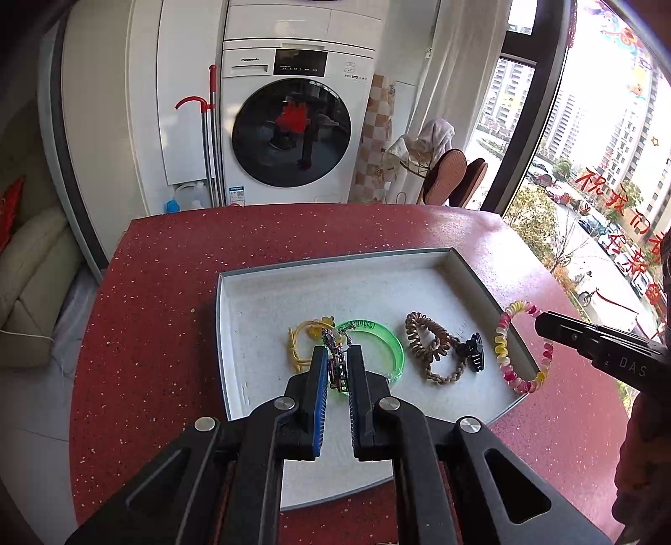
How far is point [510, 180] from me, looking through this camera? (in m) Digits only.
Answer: 0.80
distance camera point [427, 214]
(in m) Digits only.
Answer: 0.44
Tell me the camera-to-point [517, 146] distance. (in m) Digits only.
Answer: 0.71
